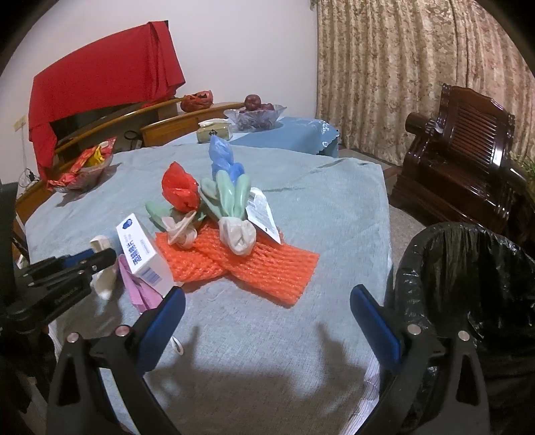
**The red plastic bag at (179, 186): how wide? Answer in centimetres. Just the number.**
4.0

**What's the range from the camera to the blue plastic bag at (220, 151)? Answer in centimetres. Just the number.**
26.5

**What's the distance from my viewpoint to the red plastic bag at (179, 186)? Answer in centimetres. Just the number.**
21.1

